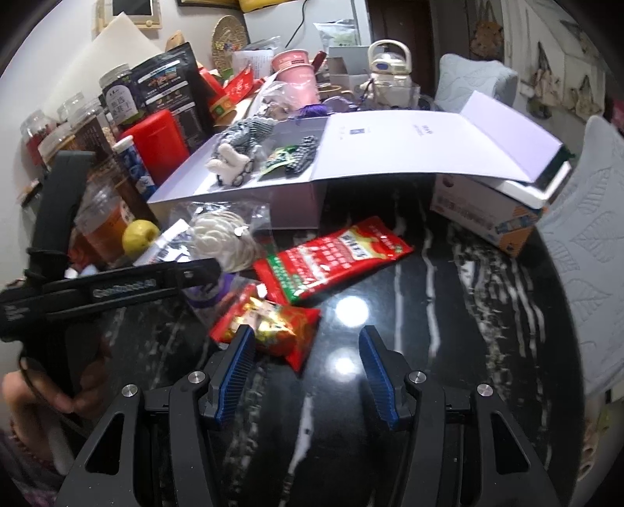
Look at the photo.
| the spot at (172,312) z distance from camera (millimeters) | 214 |
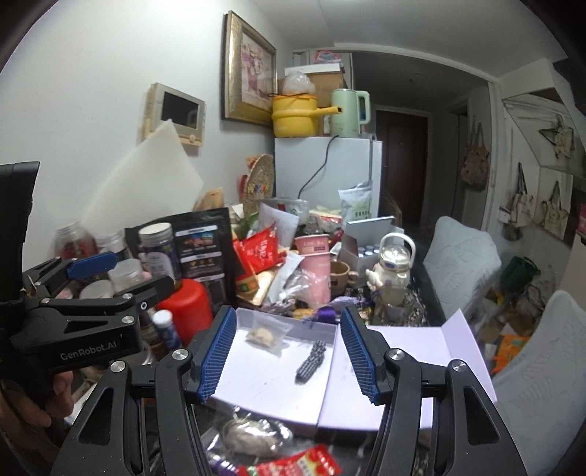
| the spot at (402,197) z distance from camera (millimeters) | 3464 |
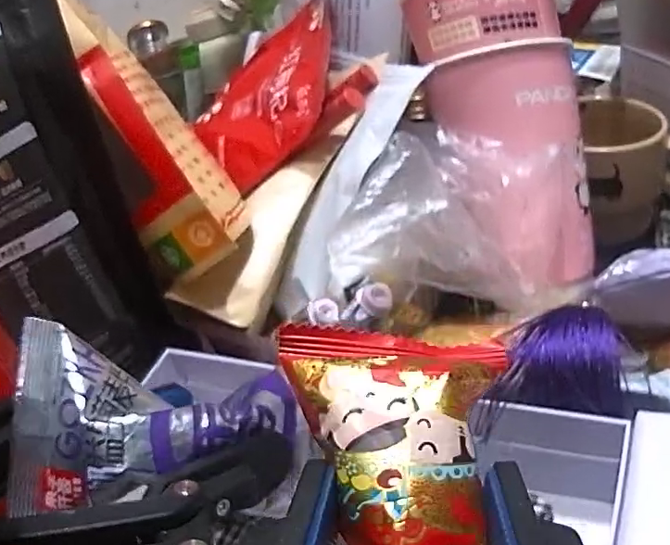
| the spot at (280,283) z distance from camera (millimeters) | 290 |
